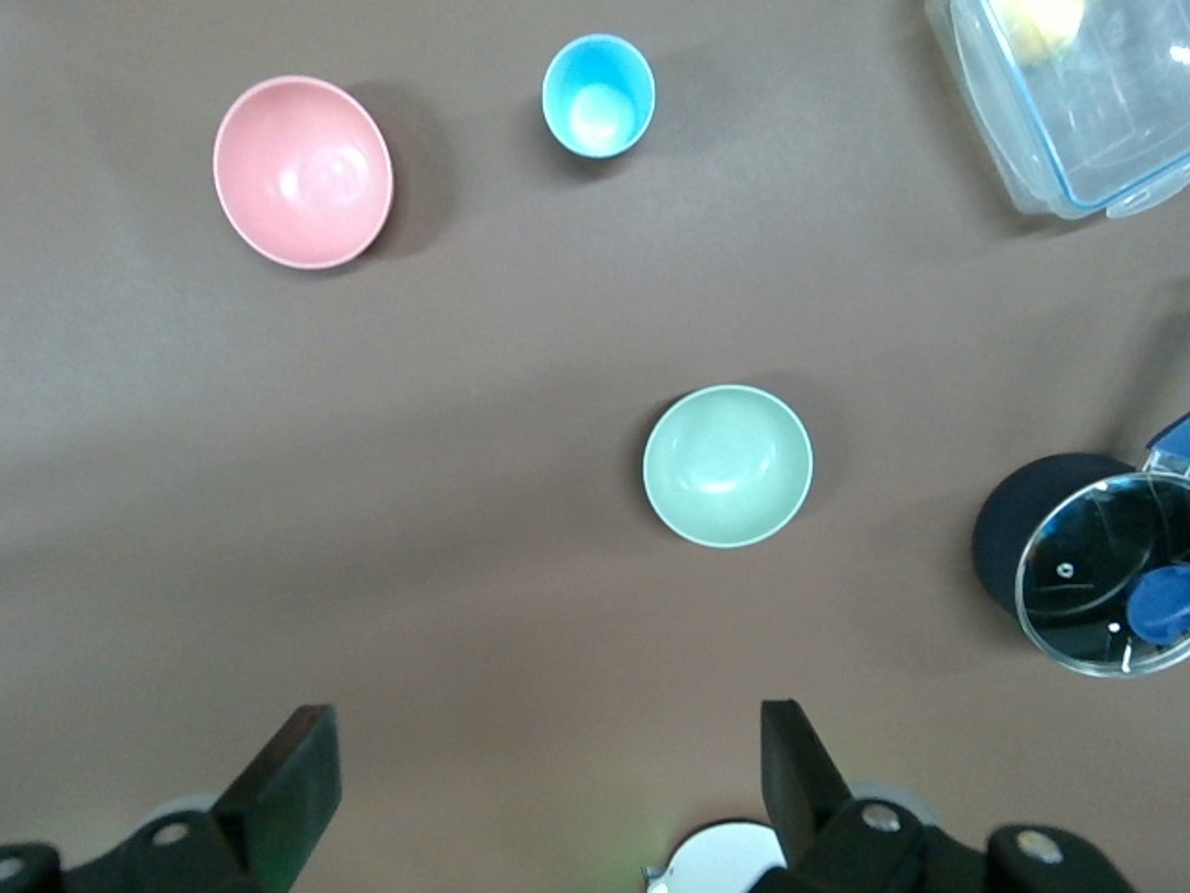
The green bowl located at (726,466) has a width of 5.3 inches.
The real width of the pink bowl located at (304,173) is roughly 5.3 inches.
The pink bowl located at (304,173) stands 1.4 inches high.
